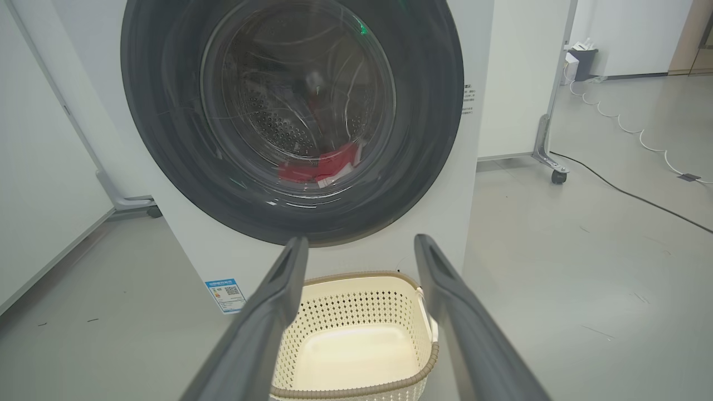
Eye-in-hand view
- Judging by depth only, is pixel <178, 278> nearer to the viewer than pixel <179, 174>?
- nope
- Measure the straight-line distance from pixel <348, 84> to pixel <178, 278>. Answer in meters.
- about 0.732 metres
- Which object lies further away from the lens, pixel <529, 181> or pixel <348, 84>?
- pixel <529, 181>
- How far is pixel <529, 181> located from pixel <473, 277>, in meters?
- about 0.608 metres
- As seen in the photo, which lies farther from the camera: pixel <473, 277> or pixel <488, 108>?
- pixel <488, 108>
